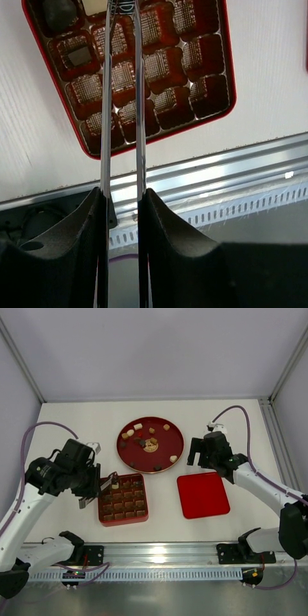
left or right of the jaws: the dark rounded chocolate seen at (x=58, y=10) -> left
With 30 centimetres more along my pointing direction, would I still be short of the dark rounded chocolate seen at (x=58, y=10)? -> no
